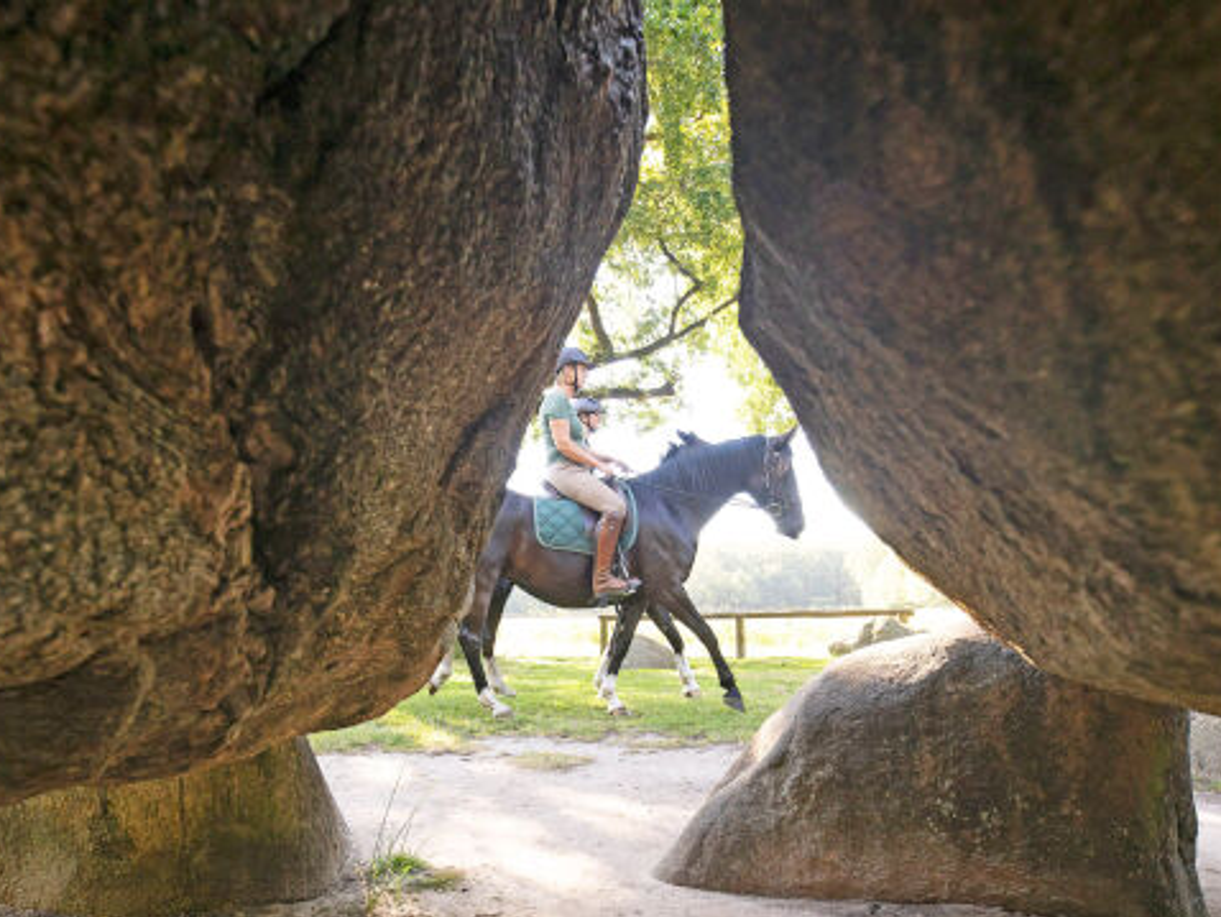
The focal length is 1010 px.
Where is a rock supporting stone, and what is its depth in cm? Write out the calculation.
Pixel: (959, 793)
Endpoints: (719, 788), (1189, 798)
Apparent size = √((1189 - 719)² + (798 - 788)²) = 470 px
Actual size ≈ 132.2 cm
Distance from the camera = focal length · actual size / apparent size = 1010 · 132.2 / 470 = 284.1 cm
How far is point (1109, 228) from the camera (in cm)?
170.1
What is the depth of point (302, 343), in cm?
190.7
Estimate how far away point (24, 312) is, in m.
1.668
